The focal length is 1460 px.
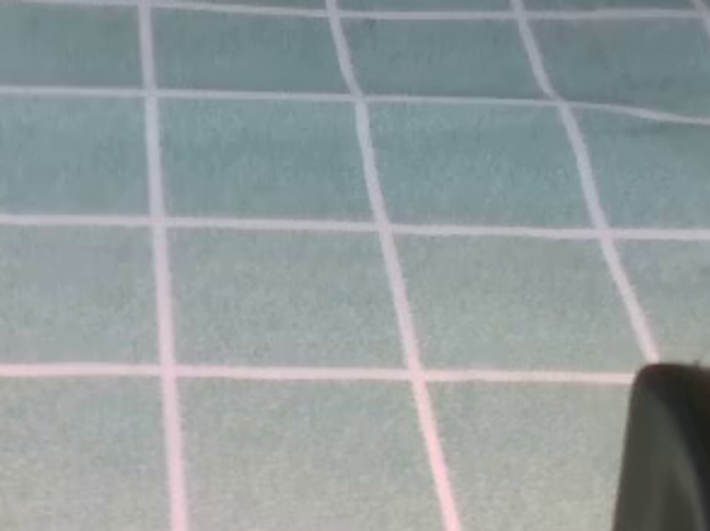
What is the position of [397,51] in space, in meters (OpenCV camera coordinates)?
(0.010, -0.052, 0.354)

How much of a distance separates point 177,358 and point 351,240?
0.165ft

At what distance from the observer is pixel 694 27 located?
381 mm

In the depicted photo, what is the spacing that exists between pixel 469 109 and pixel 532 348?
0.238 feet

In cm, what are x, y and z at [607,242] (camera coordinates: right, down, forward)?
(5.3, -0.5, 31.8)

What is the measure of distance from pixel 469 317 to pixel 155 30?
0.355 ft

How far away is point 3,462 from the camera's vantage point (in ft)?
0.821

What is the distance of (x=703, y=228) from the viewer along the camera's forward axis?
0.326 meters

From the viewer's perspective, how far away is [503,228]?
0.315 m

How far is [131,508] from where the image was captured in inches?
9.80

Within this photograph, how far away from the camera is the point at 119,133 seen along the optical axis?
0.315 meters

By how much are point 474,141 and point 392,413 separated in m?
0.085

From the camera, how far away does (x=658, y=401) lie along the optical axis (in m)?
0.110

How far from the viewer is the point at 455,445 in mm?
271

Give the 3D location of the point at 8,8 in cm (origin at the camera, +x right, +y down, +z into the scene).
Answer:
(-8.2, -6.1, 34.0)

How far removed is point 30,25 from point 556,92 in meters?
0.126

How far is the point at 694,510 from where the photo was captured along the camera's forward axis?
8.9 centimetres

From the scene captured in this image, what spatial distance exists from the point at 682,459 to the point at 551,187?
0.233 m
